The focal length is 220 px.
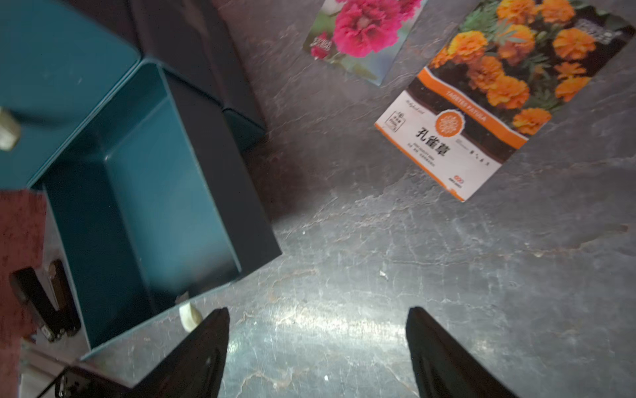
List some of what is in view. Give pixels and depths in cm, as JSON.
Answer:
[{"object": "pink-flower bag", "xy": [361, 30], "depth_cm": 25.0}, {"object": "drawer", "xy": [148, 193], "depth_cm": 24.7}, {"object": "orange marigold bag", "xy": [482, 103], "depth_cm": 20.6}]

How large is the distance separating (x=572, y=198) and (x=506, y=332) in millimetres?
116

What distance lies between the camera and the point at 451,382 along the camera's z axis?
65 mm

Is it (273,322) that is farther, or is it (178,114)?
(273,322)

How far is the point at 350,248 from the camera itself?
0.801ft

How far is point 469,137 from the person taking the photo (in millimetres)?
208

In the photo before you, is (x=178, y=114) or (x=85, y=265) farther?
(x=85, y=265)

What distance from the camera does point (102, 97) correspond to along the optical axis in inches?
6.42

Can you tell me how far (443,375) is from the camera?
69mm

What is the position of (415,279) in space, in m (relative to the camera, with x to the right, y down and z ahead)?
(0.099, 0.077, 0.219)

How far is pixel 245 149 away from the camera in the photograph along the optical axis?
0.986 feet

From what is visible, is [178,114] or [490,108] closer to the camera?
[178,114]

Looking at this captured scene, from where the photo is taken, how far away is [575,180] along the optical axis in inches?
7.11

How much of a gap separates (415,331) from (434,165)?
0.172m

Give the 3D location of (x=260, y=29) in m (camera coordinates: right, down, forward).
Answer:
(-0.075, -0.215, 0.310)

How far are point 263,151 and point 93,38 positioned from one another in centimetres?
17.8

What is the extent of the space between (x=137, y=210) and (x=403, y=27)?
349 mm

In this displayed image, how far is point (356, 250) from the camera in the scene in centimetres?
24.1
